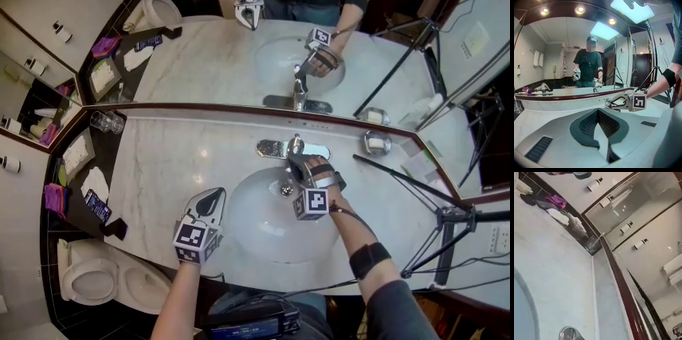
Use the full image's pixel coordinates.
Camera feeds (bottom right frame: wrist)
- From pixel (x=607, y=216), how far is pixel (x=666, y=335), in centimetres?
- 168.8 cm
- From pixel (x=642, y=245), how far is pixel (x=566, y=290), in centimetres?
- 125.5 cm
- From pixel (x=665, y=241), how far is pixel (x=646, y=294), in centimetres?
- 80.1 cm
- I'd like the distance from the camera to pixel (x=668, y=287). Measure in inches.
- 61.7 in
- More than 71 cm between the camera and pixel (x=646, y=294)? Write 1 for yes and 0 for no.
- 1
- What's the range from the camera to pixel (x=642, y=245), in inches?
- 54.5 in
